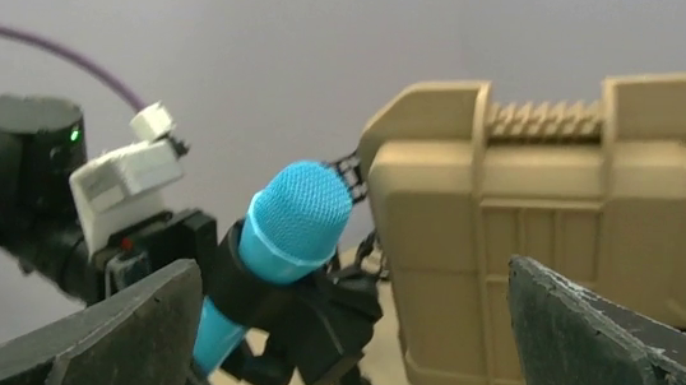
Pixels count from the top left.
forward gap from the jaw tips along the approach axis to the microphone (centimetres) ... 9
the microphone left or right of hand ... left
